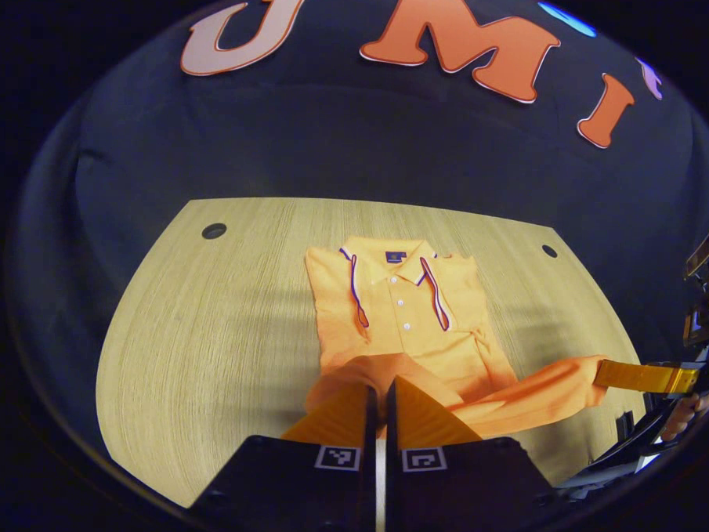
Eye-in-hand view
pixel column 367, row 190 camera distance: 58.8cm
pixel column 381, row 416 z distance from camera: 10.8cm
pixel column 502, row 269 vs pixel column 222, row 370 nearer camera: Pixel column 222, row 370
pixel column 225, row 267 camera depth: 41.7cm
